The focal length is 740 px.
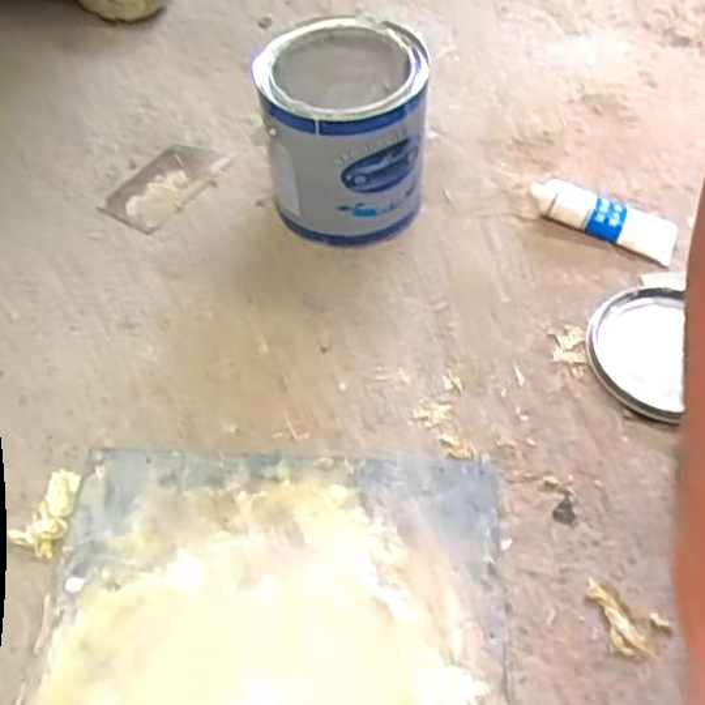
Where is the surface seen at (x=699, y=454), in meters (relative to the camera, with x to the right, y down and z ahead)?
(0.129, 0.038, 0.274)

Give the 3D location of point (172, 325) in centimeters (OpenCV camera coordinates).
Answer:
(-16.7, -2.5, 68.7)

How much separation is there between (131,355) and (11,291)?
0.464 ft

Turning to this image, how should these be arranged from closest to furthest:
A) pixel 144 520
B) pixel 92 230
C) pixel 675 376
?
pixel 144 520
pixel 675 376
pixel 92 230

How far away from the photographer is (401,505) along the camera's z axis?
0.571 m

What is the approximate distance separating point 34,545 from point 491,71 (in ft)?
2.420

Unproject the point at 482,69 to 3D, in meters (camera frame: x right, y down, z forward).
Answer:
(0.161, -0.351, 0.917)

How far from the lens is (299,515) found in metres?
0.565

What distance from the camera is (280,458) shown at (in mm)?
594

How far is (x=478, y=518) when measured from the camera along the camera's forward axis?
1.855ft

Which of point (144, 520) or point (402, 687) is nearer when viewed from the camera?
point (402, 687)

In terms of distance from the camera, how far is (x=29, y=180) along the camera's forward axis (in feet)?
2.591

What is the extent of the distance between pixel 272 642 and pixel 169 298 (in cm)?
33.9

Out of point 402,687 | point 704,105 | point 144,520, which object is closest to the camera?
point 402,687

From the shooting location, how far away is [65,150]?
0.820 meters

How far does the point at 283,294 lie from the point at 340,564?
27.5 cm

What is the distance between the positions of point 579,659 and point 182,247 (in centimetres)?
51.2

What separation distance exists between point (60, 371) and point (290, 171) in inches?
10.79

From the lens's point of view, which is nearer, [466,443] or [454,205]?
[466,443]

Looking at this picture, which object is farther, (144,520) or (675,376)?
(675,376)

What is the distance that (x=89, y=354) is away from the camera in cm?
66.8

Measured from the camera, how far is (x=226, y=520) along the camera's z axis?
0.564 metres

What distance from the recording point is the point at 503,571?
1.793 feet
